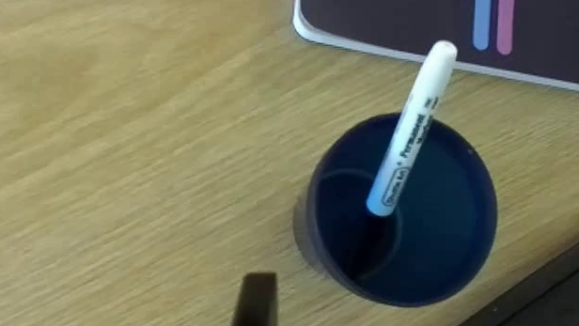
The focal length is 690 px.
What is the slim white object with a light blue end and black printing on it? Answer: It is a permanent marker.
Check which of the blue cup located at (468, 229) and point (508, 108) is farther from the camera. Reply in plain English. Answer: Checking the blue cup located at (468, 229) against point (508, 108), the farther from the camera turns out to be point (508, 108).
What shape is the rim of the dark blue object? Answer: Round, like a circle
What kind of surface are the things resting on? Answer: A light wood-grain tabletop
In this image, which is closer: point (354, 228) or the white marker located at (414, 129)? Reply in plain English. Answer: Comparing point (354, 228) and the white marker located at (414, 129), the smaller distance from the camera belongs to the white marker located at (414, 129).
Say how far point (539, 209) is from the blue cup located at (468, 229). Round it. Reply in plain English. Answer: distance from point (539, 209) to the blue cup located at (468, 229) is roughly 5 inches
